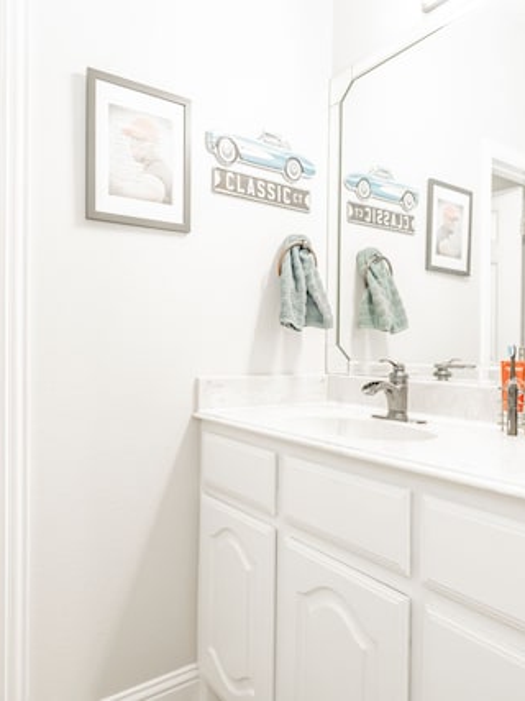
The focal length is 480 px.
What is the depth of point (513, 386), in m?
1.146
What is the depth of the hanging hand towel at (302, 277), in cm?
160.9
